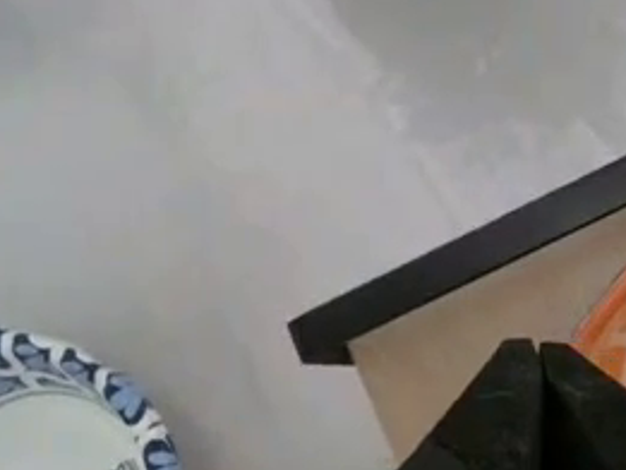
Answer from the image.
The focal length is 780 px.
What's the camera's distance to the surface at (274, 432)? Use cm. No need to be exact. Somewhere near 37 centimeters.
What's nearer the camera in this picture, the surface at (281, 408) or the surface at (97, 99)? The closer one is the surface at (281, 408).
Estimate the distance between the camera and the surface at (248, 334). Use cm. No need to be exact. Roughly 38 centimeters from the viewpoint.
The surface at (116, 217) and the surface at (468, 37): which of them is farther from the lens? The surface at (116, 217) is deeper.
